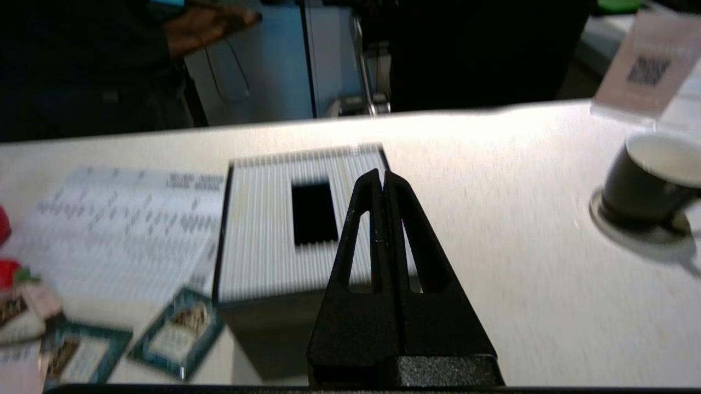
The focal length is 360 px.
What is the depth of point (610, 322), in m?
0.350
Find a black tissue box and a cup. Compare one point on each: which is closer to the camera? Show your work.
Black tissue box: pixel (298, 219), depth ≈ 25.6 cm
Cup: pixel (641, 186), depth ≈ 37.9 cm
Compare the depths: 25.6 < 37.9
Answer: black tissue box
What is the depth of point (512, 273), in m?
0.391
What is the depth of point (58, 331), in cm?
33.9
